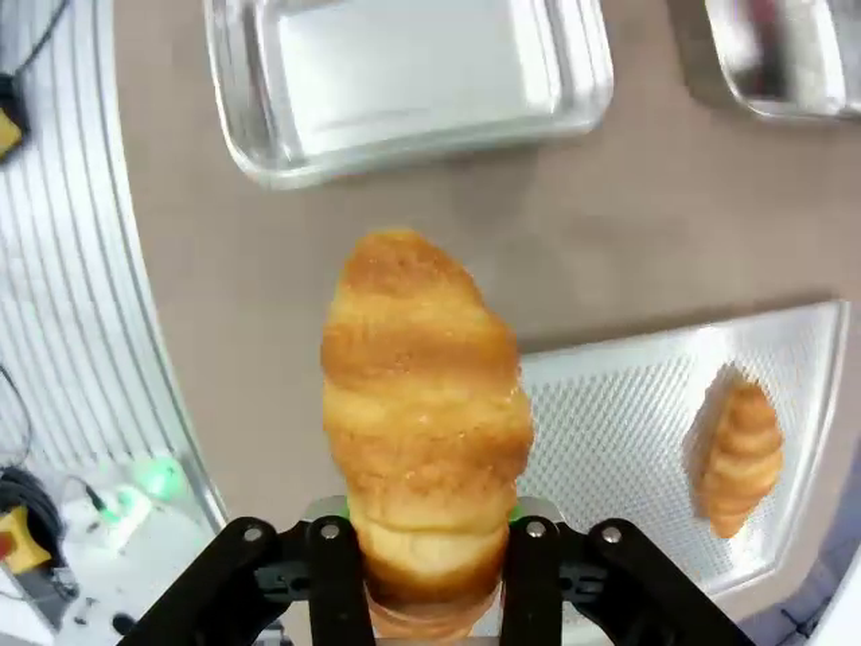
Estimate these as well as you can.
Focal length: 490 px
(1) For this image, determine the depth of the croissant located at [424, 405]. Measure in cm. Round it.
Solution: Its depth is about 9 centimeters.
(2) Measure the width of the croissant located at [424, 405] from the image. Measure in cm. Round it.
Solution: My estimate is 4 centimeters.
